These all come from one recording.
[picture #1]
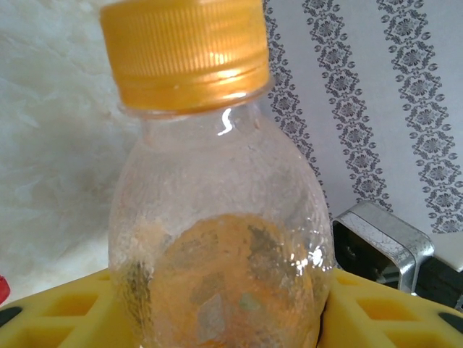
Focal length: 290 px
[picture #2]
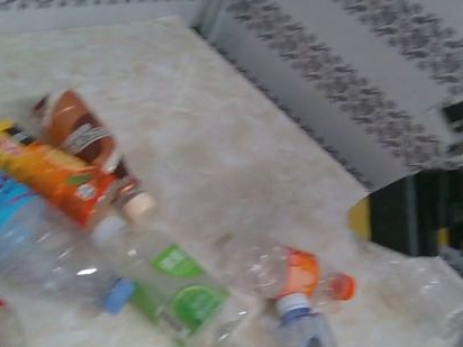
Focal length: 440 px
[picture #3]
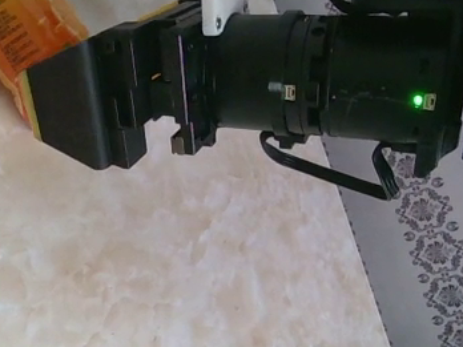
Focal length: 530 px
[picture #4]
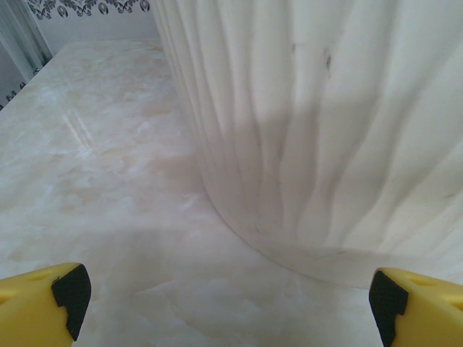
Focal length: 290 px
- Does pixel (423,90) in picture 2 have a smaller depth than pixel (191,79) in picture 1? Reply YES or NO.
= NO.
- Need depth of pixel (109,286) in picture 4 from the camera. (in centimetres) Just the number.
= 16.7
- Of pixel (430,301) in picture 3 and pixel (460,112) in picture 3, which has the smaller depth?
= pixel (460,112) in picture 3
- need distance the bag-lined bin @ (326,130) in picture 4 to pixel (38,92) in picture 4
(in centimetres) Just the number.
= 36.4
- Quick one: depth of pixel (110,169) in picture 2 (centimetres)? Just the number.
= 46.7
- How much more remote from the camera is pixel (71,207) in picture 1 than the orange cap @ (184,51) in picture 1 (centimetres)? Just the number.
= 19.7
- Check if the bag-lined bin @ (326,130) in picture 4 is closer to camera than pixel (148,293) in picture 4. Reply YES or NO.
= YES.
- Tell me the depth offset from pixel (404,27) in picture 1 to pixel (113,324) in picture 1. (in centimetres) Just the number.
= -47.4
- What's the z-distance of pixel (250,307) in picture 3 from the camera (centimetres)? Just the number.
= 45.4
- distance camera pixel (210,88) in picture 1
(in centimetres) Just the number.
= 7.0
